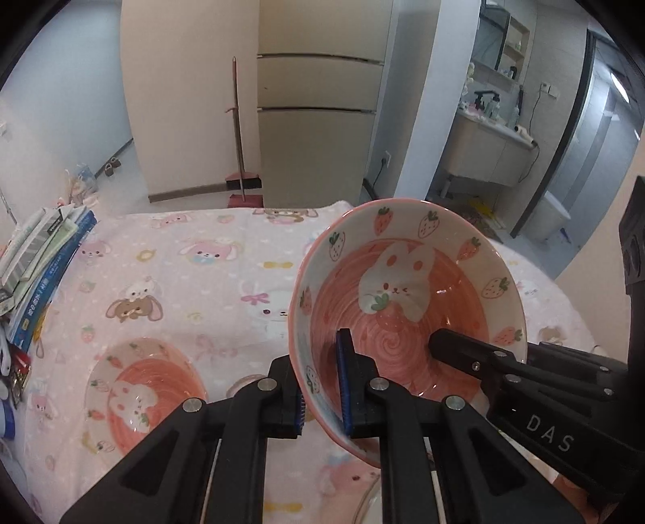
**what depth is the spot at (207, 201) at
In metres, please. Format: JSON**
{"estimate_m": 1.526}

**what depth is the spot at (322, 458) at
In metres, please. Format: JSON**
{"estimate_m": 0.166}

**what depth is the spot at (321, 142) at
In metres, please. Format: JSON**
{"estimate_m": 1.014}

